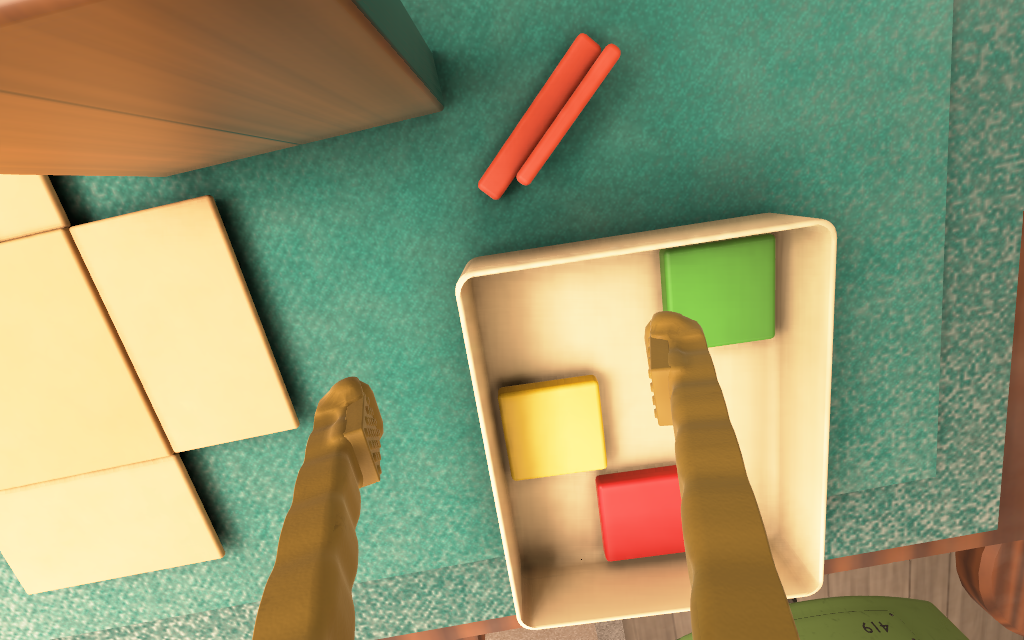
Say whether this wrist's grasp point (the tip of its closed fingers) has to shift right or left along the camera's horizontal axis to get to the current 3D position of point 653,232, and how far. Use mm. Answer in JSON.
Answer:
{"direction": "right", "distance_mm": 76}

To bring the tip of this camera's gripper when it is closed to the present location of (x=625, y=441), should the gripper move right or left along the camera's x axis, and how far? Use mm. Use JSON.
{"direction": "right", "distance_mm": 73}

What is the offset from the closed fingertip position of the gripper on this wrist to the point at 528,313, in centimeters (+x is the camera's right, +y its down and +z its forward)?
(1.0, -2.4, 10.6)

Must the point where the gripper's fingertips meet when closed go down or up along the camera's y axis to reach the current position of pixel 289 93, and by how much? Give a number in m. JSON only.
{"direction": "up", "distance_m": 0.094}

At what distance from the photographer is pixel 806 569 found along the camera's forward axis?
0.287 meters

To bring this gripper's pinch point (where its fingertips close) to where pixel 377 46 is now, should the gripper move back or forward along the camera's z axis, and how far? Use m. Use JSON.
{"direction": "back", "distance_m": 0.042}

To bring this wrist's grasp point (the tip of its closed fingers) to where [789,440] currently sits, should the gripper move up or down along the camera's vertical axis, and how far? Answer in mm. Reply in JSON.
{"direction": "down", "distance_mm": 52}

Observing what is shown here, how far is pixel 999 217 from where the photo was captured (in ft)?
0.899

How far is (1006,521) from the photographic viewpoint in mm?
350

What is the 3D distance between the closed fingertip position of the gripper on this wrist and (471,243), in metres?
0.118

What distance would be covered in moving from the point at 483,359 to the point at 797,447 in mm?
190

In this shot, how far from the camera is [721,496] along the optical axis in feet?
0.264

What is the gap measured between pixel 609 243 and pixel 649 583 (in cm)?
21.7

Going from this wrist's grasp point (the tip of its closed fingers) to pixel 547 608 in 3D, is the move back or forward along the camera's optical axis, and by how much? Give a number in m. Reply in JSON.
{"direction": "forward", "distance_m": 0.122}

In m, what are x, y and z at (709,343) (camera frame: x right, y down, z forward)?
(0.112, 0.013, 0.269)

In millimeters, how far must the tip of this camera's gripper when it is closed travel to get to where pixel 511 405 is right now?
111

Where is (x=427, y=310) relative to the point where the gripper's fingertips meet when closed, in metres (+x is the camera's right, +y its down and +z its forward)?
(-0.049, -0.026, 0.108)

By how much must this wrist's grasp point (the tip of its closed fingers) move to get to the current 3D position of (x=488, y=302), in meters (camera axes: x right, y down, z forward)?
(-0.013, -0.030, 0.104)

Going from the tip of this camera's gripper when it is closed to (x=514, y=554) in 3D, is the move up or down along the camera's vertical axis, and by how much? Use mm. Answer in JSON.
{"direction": "down", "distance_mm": 125}

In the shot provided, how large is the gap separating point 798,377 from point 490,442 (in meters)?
0.175
